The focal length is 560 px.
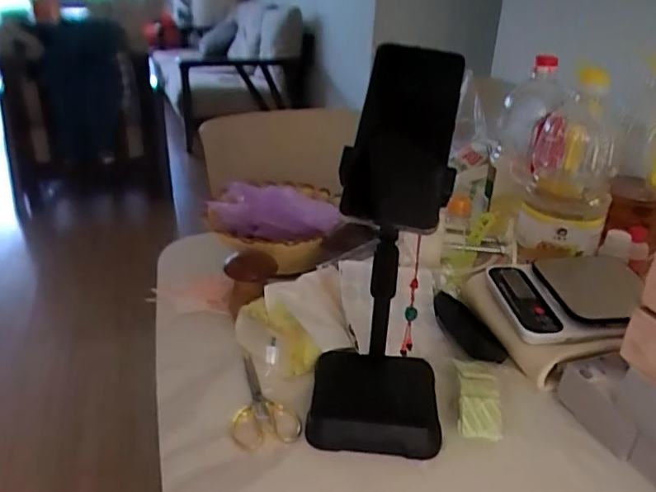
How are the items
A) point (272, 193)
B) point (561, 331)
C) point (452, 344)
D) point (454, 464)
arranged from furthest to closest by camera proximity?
point (272, 193) → point (452, 344) → point (561, 331) → point (454, 464)

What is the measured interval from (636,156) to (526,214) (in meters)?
0.17

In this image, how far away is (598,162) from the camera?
0.68 meters

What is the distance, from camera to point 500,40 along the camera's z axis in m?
1.46

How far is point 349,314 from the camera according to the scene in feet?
2.01

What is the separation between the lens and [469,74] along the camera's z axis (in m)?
1.43

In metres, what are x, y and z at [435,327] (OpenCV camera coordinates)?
(0.127, 0.096, 0.660)

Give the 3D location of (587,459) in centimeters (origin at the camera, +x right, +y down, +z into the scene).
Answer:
(22.5, 18.5, 48.5)

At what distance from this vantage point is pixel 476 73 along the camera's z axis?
4.721 ft

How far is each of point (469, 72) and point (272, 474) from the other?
1.20 metres

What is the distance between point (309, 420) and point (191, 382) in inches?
5.96

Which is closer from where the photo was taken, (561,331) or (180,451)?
(180,451)

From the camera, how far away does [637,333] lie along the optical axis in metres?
0.45

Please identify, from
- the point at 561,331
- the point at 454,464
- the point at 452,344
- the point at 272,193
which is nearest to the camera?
the point at 454,464

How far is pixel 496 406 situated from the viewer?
516 mm

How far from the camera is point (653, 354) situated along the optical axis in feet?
1.46

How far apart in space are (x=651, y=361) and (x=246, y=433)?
1.154 feet

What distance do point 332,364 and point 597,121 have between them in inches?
17.51

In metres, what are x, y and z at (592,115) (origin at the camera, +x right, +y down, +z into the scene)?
(0.326, -0.160, 0.690)

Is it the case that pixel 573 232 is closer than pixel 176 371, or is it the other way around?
pixel 176 371

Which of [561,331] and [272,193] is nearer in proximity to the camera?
[561,331]

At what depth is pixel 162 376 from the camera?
61.6 centimetres

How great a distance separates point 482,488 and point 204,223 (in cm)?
57.7
